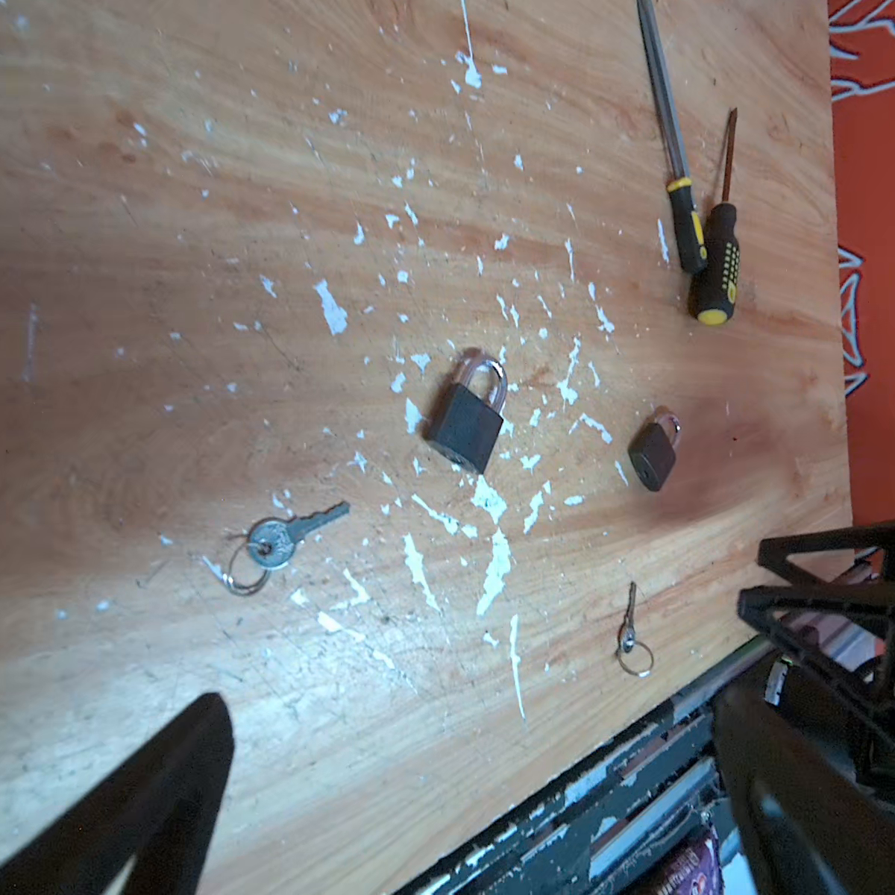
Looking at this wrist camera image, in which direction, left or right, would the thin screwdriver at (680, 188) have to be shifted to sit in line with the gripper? left
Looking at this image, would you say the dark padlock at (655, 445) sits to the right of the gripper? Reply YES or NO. YES
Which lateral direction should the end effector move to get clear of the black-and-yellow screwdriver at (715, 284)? left
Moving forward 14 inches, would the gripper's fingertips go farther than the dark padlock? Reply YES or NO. YES
